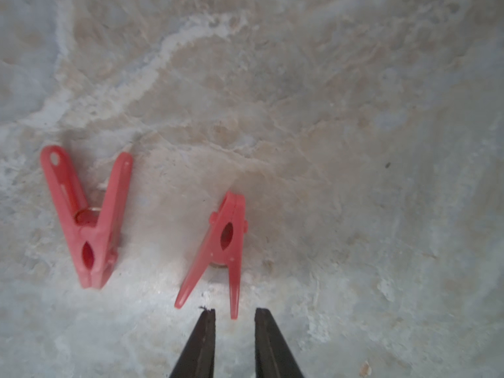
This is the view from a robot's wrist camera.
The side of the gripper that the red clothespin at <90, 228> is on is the left.
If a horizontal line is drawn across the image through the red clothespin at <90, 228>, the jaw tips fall below it.
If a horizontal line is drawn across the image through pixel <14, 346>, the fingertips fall above it.
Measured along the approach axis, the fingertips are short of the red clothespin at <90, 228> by 1.0cm.
